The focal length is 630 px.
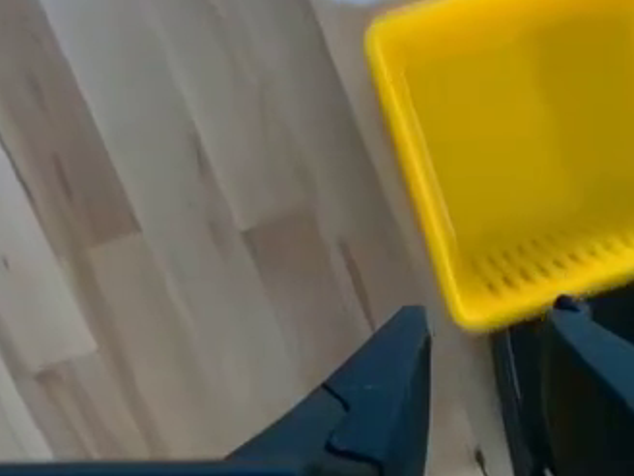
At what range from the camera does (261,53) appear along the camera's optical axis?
32.1cm

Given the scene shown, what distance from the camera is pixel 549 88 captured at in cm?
29.3

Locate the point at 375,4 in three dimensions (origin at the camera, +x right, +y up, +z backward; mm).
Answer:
(30, 115, -305)

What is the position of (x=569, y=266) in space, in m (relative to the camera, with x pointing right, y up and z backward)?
(0.102, -0.011, -0.239)

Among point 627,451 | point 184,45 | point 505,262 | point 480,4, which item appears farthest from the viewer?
point 184,45

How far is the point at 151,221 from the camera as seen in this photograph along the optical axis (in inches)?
13.15

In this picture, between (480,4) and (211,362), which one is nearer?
(480,4)

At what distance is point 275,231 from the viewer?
1.098 ft

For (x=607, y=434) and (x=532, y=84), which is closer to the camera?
(x=607, y=434)

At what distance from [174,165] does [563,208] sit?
198 mm

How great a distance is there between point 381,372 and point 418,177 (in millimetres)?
148

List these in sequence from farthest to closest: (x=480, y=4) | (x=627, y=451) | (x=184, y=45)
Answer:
1. (x=184, y=45)
2. (x=480, y=4)
3. (x=627, y=451)

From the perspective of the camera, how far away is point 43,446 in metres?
0.352

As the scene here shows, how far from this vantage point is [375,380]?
2.94 inches

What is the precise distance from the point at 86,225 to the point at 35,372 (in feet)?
0.262

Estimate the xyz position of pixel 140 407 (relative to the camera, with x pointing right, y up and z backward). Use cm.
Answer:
(-9.0, -8.8, -34.9)

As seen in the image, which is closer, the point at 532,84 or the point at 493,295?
the point at 493,295

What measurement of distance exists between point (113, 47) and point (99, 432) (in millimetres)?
196

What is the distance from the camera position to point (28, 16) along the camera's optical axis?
319mm

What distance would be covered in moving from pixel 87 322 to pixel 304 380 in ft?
0.372

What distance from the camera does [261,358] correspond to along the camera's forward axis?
0.346 m

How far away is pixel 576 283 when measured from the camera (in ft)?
0.738

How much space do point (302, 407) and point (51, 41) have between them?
0.985 feet
